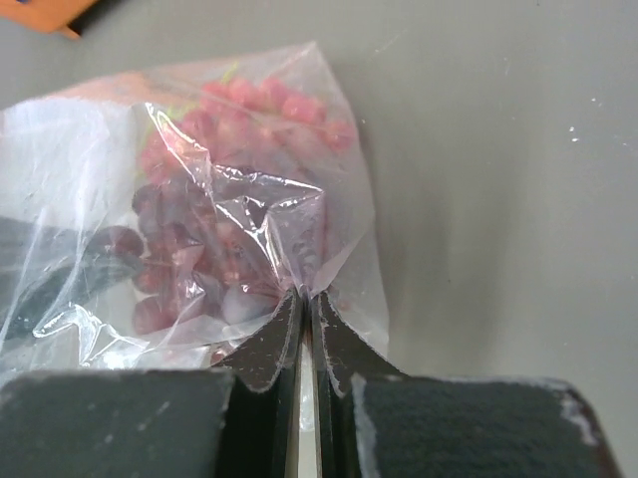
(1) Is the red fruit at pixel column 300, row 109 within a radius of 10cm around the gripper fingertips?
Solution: No.
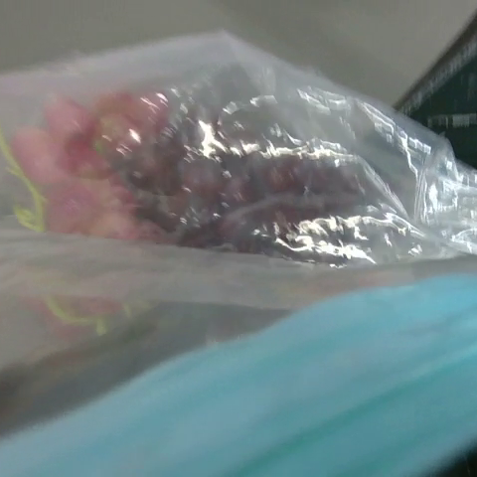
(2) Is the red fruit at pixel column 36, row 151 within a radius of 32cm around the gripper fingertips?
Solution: Yes.
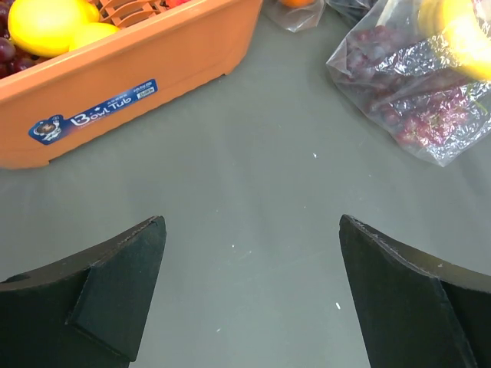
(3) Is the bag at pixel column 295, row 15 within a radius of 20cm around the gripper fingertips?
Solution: No.
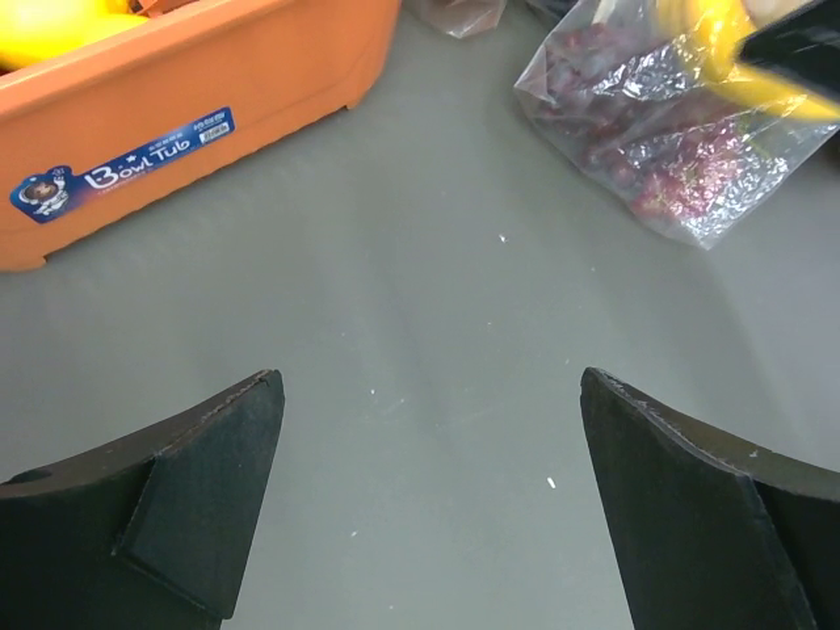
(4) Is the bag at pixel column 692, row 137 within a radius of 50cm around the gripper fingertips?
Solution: Yes.
